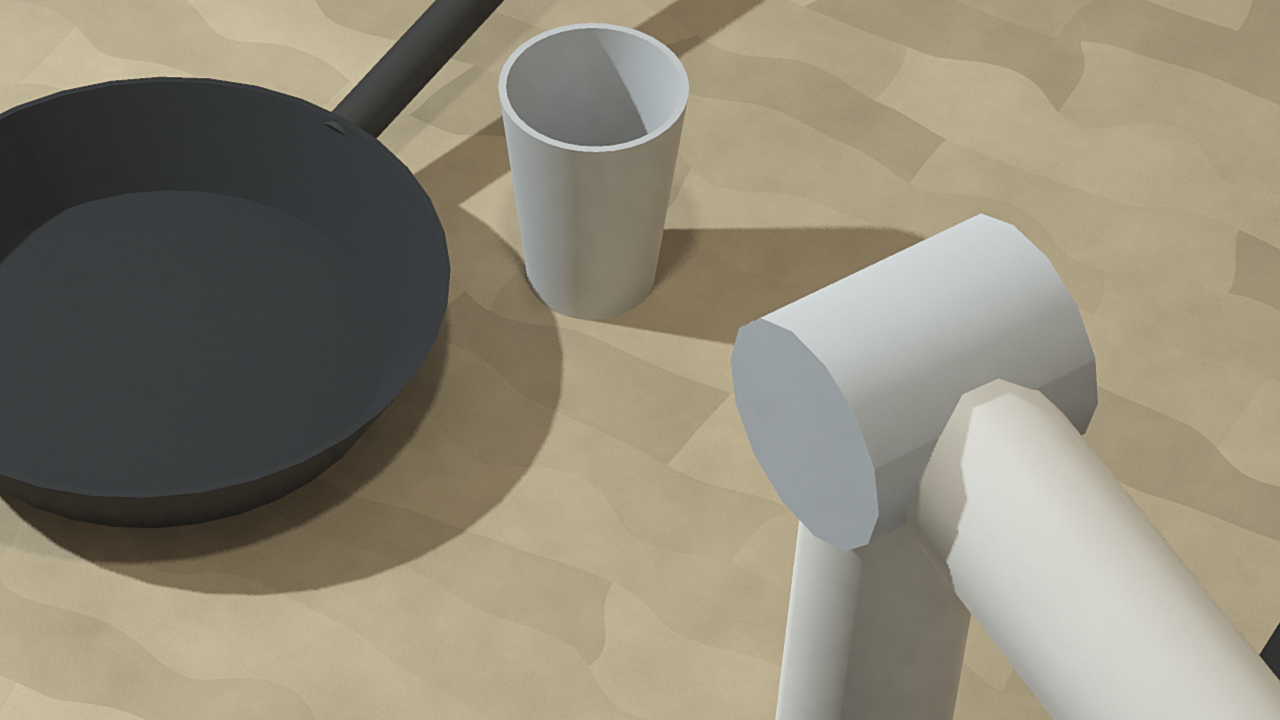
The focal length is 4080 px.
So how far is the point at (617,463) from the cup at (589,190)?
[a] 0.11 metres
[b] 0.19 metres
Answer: [a]
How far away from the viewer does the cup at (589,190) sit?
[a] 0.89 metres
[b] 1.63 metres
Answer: [b]
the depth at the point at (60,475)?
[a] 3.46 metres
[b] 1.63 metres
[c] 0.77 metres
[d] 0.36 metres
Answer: [b]
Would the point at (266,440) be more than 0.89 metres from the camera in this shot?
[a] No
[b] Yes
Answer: [b]
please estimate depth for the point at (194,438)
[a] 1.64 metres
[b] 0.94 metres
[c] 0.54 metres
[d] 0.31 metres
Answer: [a]
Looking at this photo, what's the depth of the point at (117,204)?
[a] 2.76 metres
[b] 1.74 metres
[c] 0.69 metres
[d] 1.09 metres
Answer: [b]
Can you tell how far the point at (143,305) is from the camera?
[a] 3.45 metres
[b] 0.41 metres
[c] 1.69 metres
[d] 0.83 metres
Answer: [c]
